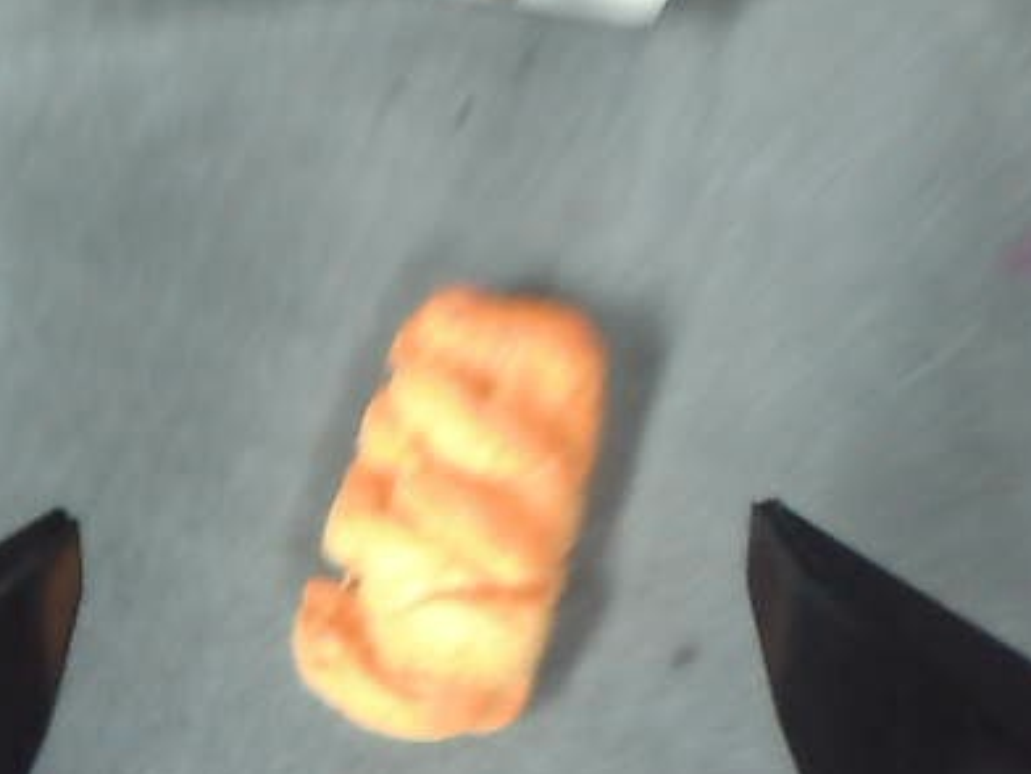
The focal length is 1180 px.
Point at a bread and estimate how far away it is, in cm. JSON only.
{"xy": [458, 506], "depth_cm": 28.0}
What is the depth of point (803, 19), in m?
0.339
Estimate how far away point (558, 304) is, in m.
0.329
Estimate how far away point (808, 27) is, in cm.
33.7
